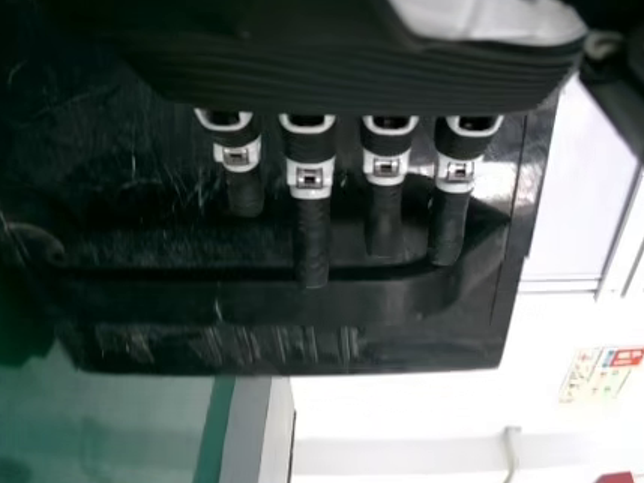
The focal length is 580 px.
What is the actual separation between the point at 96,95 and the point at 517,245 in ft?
0.60

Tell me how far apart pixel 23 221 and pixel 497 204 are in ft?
0.70

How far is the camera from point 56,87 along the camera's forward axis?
0.21 m

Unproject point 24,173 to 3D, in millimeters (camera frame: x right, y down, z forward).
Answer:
(-131, -30, 236)

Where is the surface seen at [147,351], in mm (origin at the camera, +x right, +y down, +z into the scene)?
(-100, 63, 323)

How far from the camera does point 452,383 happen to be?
1.05m

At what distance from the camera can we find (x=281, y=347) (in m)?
0.31

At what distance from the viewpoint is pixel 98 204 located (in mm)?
246

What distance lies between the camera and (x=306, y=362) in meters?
0.31

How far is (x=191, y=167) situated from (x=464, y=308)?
0.14m

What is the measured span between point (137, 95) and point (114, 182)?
0.146 feet

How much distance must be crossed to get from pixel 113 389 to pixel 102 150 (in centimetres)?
27.5

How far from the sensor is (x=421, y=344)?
0.30 meters

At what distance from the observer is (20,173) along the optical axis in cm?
23.7

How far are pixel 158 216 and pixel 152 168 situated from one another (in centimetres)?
2.5

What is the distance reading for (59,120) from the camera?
219mm

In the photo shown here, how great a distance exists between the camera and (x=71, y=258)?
26.6cm

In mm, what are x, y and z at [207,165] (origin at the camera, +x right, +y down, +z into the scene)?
(-46, -30, 229)

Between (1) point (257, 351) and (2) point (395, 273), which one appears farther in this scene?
(1) point (257, 351)
